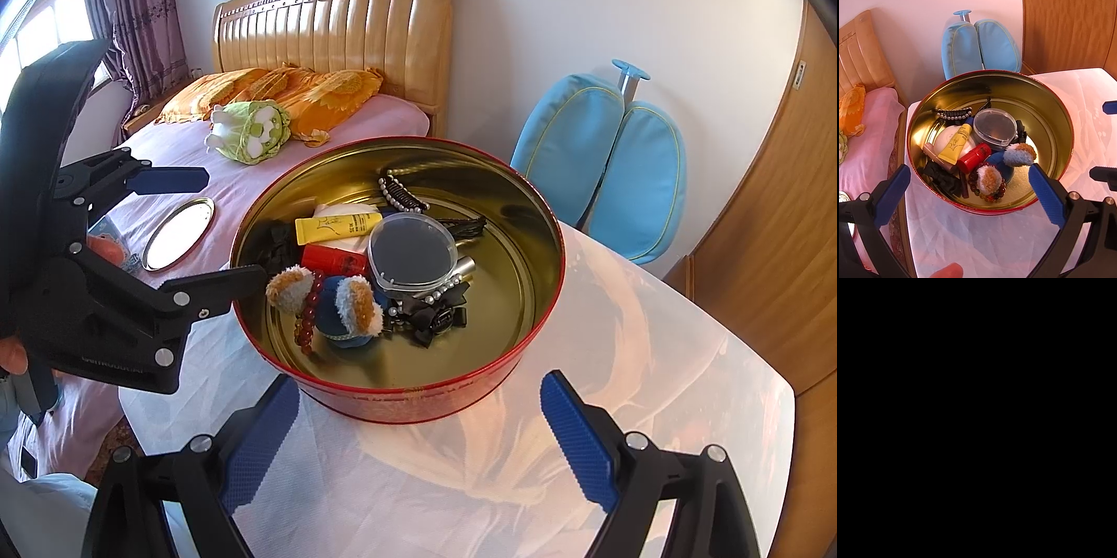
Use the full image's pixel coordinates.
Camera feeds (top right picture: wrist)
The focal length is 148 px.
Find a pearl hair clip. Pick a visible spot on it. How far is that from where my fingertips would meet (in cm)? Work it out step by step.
Where the fingertips would meet: pixel (969, 163), depth ≈ 13.1 cm
Pearl hair clip: pixel (954, 113), depth ≈ 30.5 cm
Ahead = object depth − fingertip depth = 30.5 − 13.1 = 17.4 cm
Right of the fingertips ≈ -2.9 cm
Down from the fingertips ≈ -5.7 cm
Distance = √(ahead² + right² + down²) = √(17.4² + (-2.9)² + (-5.7)²) = 18.5 cm
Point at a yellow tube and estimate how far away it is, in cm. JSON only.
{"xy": [956, 145], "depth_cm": 22.2}
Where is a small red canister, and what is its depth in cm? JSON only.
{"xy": [974, 158], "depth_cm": 20.8}
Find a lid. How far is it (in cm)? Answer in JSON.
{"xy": [994, 127], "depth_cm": 24.5}
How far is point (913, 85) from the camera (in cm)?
113.3
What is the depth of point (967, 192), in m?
0.227
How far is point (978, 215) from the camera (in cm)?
20.1
